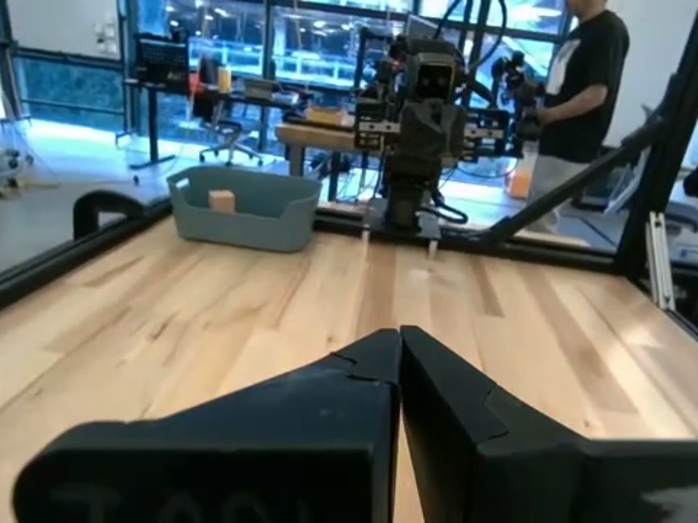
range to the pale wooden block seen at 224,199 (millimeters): 654
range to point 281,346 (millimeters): 432
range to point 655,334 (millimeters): 554
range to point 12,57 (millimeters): 3973
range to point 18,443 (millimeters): 290
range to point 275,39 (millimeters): 3857
